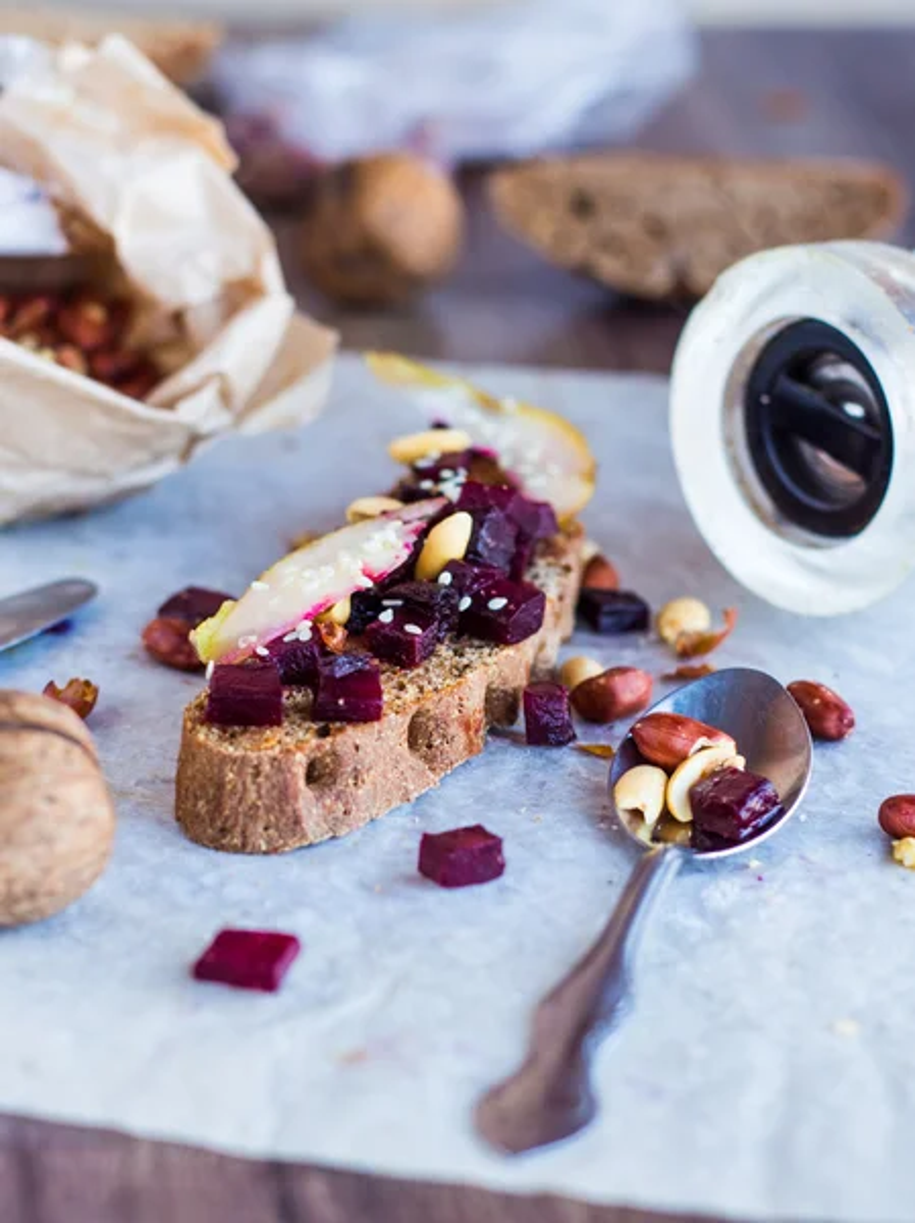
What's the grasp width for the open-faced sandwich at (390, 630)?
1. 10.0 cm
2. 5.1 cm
2
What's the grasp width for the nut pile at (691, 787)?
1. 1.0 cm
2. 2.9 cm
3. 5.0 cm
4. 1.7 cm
2
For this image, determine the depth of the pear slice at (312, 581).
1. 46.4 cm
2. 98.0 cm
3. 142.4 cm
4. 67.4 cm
1
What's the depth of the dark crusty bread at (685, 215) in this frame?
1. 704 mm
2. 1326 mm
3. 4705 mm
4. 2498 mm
1
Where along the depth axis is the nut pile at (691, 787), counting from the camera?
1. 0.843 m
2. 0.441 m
2
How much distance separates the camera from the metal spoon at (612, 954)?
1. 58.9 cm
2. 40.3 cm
2
